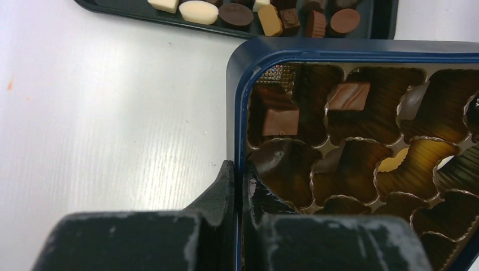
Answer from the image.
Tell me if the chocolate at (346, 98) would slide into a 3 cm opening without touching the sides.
Yes
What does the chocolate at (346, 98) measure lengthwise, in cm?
2.4
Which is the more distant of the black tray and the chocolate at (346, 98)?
black tray
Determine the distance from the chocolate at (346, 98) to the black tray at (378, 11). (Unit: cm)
19.7
